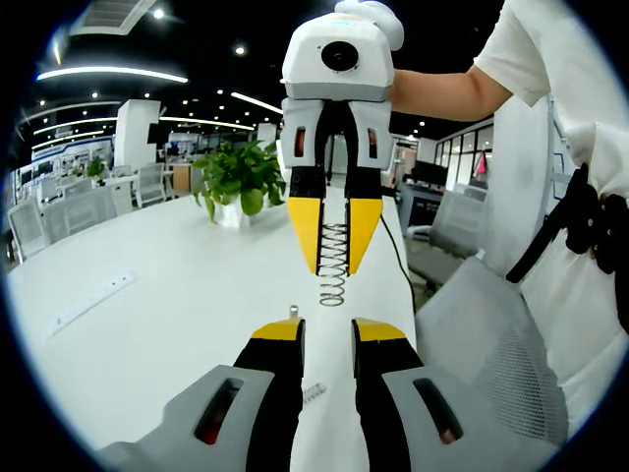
In the comparison between the surface at (361, 161) and the surface at (436, 155), the closer to the camera is the surface at (361, 161).
Relative to the camera, the surface at (381, 243) sits at a depth of 698mm.
The surface at (210, 138) is farther from the camera than the surface at (474, 145) by 2022mm.
The depth of the surface at (309, 329) is 309mm.
Relative to the camera, the surface at (172, 302) sits at a depth of 298mm.
The actual distance between the surface at (474, 145) and the surface at (361, 161) is close to 5099mm.
